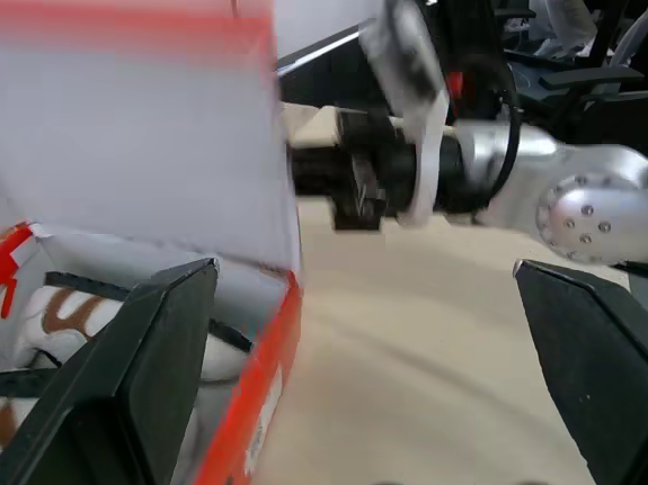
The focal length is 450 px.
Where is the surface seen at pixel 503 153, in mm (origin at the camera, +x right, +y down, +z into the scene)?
(101, -50, 250)

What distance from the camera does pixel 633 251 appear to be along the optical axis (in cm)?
23.4

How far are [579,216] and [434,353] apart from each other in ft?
0.415

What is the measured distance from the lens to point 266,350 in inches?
9.22

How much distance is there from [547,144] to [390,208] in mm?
95

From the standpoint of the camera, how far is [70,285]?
0.299 m

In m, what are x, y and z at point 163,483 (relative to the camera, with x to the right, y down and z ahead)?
(-0.026, 0.039, 0.070)

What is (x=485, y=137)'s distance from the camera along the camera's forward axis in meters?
0.253

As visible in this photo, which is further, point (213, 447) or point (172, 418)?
point (213, 447)

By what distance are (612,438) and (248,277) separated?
236 mm

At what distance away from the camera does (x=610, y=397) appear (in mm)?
68

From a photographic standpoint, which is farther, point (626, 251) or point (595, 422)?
point (626, 251)

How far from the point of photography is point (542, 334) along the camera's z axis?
0.089m

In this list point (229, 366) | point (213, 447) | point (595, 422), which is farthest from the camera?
point (229, 366)

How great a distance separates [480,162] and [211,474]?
20.8 centimetres

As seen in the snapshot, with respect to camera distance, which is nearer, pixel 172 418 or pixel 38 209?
pixel 172 418

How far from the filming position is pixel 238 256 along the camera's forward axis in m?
0.282

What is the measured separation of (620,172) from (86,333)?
0.315 m

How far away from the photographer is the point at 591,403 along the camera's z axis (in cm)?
7.3

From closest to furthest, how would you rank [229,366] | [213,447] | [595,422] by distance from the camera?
[595,422]
[213,447]
[229,366]

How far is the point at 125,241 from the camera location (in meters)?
0.304

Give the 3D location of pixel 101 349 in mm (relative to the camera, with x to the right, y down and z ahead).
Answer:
(-32, 16, 65)
